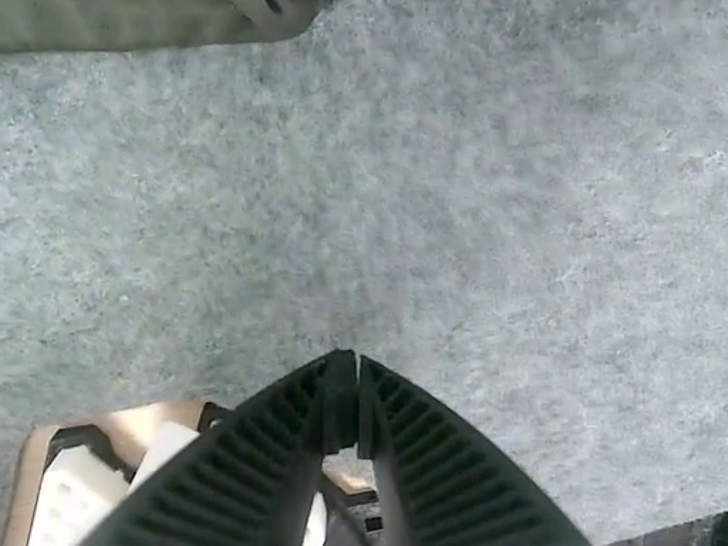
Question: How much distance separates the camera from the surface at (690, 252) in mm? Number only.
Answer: 219

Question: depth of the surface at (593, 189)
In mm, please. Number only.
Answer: 212

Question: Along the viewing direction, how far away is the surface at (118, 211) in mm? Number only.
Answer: 213

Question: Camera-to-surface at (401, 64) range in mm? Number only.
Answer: 198

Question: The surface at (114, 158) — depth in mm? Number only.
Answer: 207

